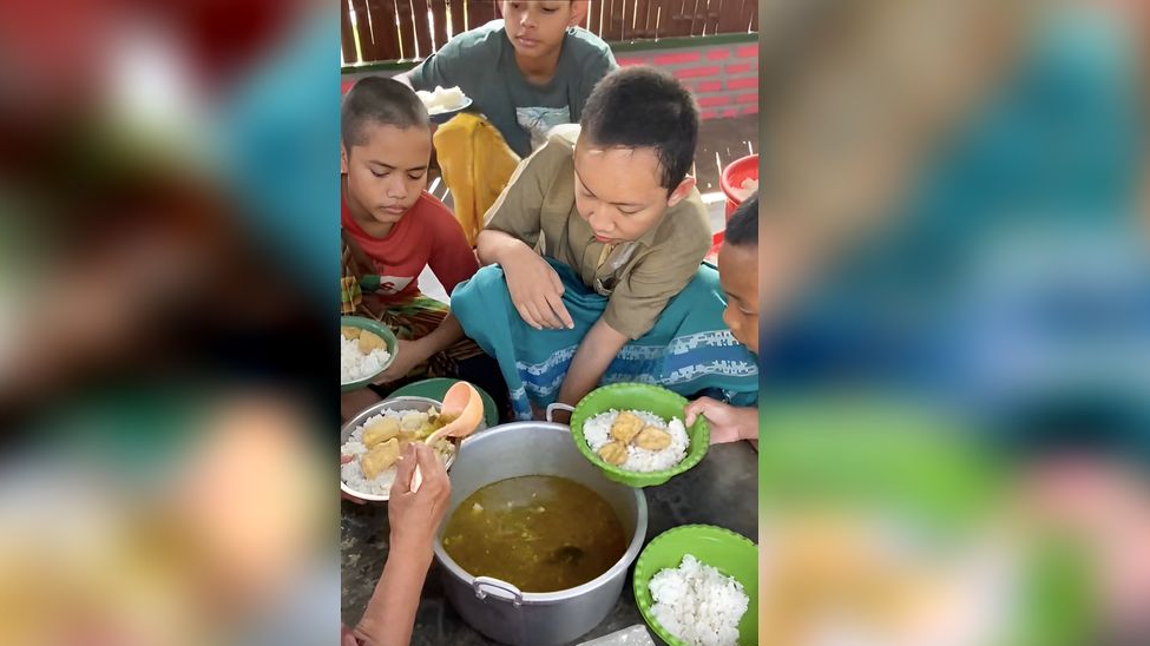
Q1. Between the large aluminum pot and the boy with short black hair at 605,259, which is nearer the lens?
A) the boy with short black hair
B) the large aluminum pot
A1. B

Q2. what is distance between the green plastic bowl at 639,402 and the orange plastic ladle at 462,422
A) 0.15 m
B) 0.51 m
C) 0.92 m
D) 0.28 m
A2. D

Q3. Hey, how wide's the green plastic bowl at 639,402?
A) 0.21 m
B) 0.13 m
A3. A

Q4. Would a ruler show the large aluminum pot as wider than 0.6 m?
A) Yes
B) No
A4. B

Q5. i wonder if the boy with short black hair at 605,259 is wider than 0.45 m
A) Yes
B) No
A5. B

